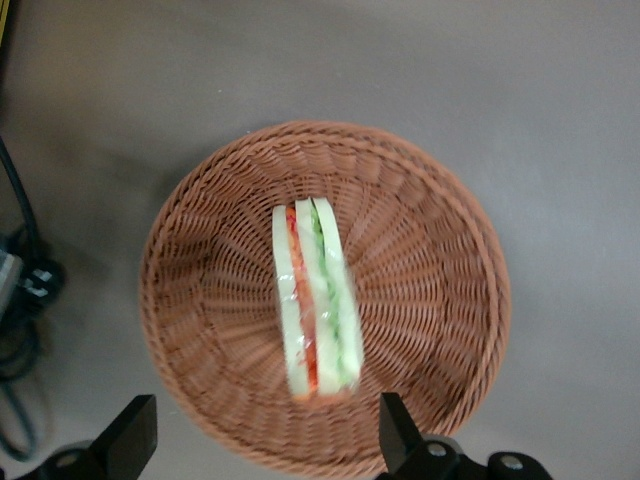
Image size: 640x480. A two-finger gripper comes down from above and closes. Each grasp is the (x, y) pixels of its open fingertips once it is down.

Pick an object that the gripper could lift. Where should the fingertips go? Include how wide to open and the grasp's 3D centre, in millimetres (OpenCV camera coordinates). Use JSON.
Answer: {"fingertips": [[276, 356], [372, 322]], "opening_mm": 70, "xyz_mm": [1, 63, 260]}

